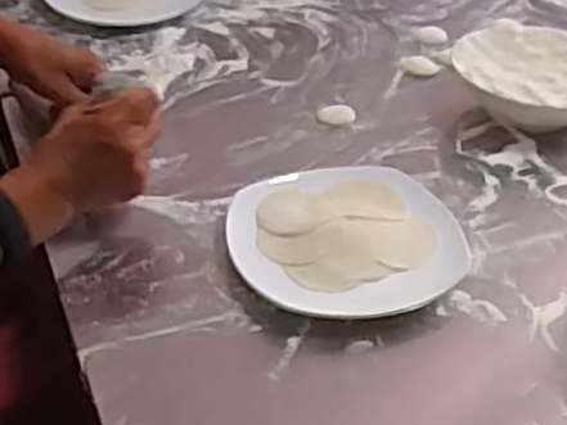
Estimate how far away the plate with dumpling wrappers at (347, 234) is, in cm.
69.9
